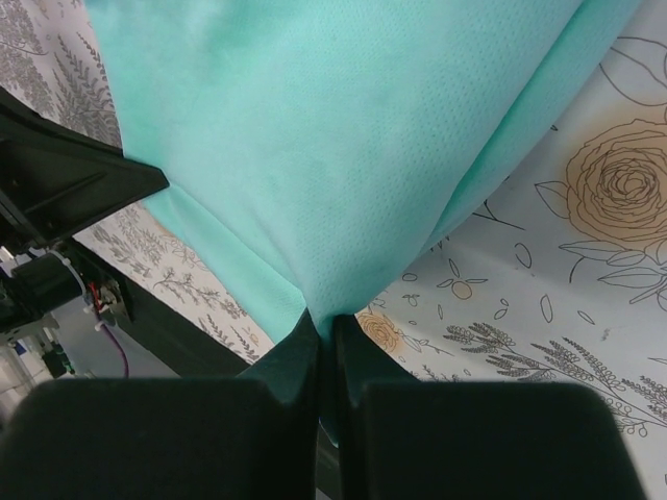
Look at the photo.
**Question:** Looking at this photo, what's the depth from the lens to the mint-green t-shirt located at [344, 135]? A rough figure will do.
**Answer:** Around 6 in

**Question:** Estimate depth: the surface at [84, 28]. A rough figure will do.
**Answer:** Around 10 in

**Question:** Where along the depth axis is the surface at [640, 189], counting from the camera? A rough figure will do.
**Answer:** Around 5 in

